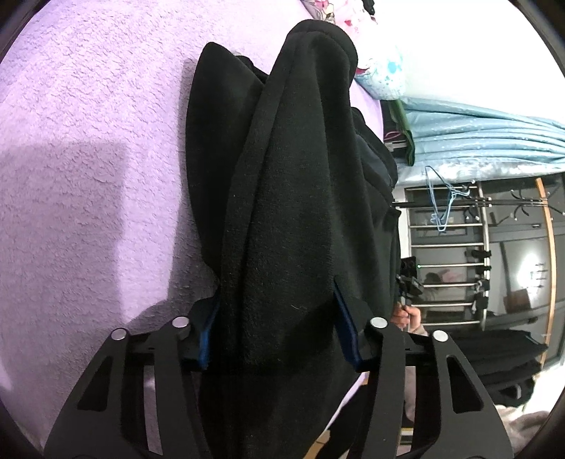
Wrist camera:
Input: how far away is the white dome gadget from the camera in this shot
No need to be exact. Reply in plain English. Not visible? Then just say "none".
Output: none
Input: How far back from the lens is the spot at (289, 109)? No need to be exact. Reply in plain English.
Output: Roughly 95 millimetres.
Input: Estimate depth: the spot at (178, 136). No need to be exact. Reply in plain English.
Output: Maybe 105 millimetres.
